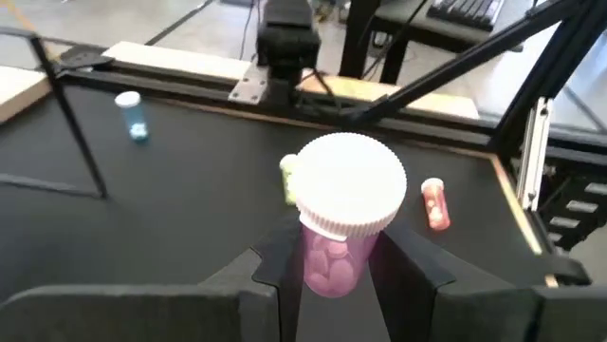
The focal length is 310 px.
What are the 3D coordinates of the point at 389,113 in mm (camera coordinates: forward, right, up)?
(472, 128, 93)

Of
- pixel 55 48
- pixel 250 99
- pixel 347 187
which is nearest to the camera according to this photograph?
pixel 347 187

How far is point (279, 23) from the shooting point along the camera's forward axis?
418mm

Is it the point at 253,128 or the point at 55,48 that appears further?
the point at 55,48

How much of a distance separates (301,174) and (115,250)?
315 millimetres

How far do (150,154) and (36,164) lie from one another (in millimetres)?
133

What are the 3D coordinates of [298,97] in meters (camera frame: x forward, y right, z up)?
(0.499, -0.013, 0.124)

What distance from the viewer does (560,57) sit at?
38.1cm

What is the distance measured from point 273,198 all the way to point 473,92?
92.61 inches

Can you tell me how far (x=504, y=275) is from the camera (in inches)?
12.98

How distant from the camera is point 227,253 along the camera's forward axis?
31.9 centimetres

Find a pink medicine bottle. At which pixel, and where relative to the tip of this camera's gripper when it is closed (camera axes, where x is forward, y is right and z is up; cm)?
[332,261], offset (-2.1, -0.3, -0.6)

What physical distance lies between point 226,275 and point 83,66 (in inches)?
24.50

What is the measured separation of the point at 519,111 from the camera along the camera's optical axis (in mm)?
437

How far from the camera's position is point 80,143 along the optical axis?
0.30 metres

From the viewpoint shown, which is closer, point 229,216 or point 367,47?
point 229,216

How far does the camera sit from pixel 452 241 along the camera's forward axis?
35.6 cm

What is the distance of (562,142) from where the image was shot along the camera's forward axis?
19.71 inches
